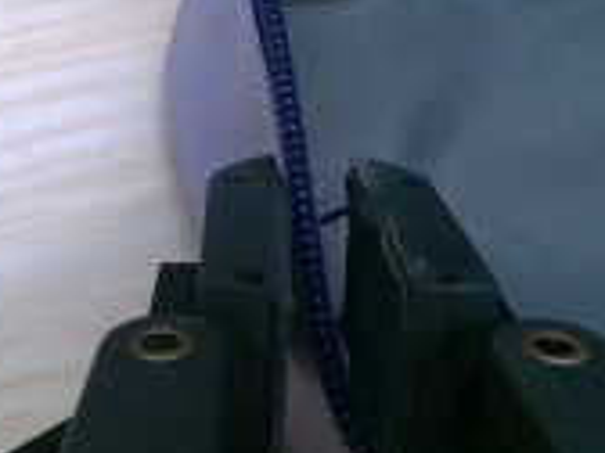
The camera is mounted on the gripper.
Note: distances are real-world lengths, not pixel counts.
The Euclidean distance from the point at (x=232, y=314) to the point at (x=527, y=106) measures 8.6 centimetres.
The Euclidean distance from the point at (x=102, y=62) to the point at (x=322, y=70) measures 3.9 centimetres.
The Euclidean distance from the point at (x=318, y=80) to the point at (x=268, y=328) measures 7.0 centimetres.
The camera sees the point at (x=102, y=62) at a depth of 13.8 centimetres.
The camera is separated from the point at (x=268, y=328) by 7.5 centimetres.
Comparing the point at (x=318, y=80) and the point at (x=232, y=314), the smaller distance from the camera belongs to the point at (x=232, y=314).
